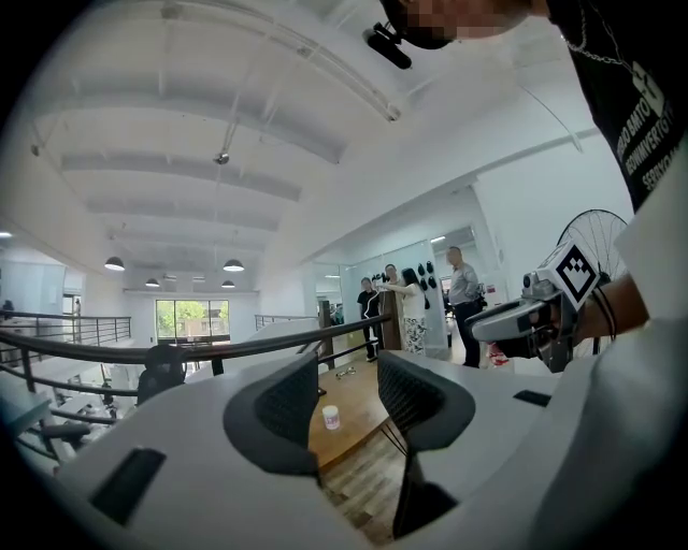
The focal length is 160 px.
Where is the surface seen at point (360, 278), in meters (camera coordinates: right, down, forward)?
(0.443, 0.131, 4.831)

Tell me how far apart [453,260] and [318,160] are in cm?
270.0

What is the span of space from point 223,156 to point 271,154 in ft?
4.03

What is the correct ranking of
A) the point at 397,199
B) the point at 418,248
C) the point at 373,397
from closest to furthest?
the point at 373,397 < the point at 397,199 < the point at 418,248

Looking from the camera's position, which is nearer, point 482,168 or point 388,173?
point 482,168

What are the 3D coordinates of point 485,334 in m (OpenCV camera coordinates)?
(0.172, 0.075, 0.158)

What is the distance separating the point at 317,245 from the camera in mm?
2858

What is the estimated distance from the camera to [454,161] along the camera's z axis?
1196 mm

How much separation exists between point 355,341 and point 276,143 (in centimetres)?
449.5

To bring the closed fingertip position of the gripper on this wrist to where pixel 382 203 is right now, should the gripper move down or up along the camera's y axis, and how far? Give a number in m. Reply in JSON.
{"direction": "up", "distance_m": 0.911}

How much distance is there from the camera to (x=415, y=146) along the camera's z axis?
148.2cm

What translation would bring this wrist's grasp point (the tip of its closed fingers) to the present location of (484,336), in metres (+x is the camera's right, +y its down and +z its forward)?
(0.164, 0.024, 0.049)

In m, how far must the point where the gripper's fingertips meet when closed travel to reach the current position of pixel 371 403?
0.73

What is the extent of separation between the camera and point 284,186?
3.21 meters

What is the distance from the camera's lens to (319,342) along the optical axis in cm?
270.3

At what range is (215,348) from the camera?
0.69 metres

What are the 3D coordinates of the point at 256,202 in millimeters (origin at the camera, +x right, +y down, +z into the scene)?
(-2161, -1744, 3455)

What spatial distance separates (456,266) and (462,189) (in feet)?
6.80

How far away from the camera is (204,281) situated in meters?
4.83

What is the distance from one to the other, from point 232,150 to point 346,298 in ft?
14.07

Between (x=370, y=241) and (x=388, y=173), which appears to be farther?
(x=370, y=241)

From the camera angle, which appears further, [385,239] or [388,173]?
[385,239]

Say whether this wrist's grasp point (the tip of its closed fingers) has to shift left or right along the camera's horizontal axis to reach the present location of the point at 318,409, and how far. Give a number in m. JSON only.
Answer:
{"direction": "left", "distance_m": 0.129}

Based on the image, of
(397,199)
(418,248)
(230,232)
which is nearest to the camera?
(397,199)

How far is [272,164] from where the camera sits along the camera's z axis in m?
2.53

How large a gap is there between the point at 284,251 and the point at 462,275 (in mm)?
3874

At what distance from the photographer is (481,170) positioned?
1.05 m
